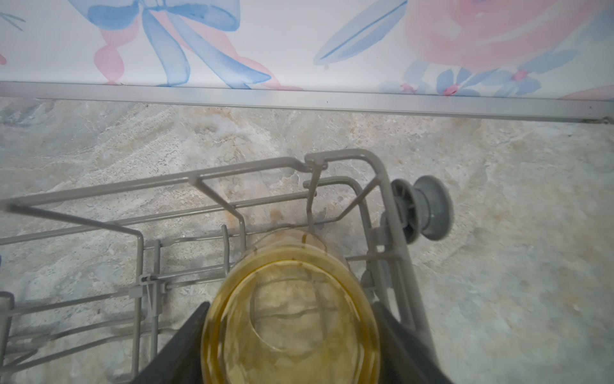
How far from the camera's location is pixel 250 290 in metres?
0.079

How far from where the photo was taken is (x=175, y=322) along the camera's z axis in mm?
166

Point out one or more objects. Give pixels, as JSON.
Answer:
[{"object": "amber tumbler", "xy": [292, 332]}]

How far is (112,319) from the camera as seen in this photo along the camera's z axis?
0.167 meters

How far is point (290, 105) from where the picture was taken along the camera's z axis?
229 millimetres

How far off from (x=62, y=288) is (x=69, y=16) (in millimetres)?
217

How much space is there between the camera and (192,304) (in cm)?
16.9

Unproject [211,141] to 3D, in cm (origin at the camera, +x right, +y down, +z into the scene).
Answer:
(-7.6, -4.6, 20.9)

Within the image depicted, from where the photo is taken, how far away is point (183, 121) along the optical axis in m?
0.216

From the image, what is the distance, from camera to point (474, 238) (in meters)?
0.180

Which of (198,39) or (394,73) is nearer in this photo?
(198,39)

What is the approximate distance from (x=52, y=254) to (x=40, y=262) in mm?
10

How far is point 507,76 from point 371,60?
0.469 ft

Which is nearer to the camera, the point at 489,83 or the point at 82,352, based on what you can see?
the point at 82,352

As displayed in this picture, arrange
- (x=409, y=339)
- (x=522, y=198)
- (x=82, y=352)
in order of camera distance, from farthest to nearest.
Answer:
1. (x=522, y=198)
2. (x=82, y=352)
3. (x=409, y=339)

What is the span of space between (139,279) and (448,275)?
249mm

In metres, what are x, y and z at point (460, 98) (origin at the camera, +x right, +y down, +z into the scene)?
(0.186, -0.097, 0.236)

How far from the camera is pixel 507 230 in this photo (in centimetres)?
18.1
